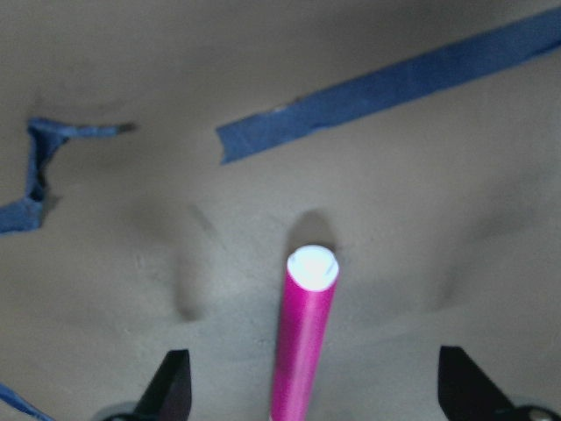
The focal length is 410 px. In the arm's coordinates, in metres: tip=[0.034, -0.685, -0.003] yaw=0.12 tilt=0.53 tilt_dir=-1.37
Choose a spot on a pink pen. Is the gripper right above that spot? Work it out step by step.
Pink pen: pixel (303, 352)
Where the gripper would land: (312, 360)
Gap right in the image ≈ -0.004 m
Gap up in the image ≈ 0.022 m
Image right, in the arm's axes = (cos(yaw), sin(yaw)) = (cos(0.12), sin(0.12)) = (0.993, 0.120)
Image up, in the arm's axes = (-sin(yaw), cos(yaw)) = (-0.120, 0.993)
Move = gap right * image right + gap up * image up = -0.004 * (0.993, 0.120) + 0.022 * (-0.120, 0.993) = (-0.007, 0.021) m
Target = tip + move = (0.034, -0.685) + (-0.007, 0.021) = (0.027, -0.664) m
Distance to move = sqrt((-0.007)^2 + 0.021^2) = 0.022 m
Lined up (within 0.02 m)? 0.022 >= 0.02, so no
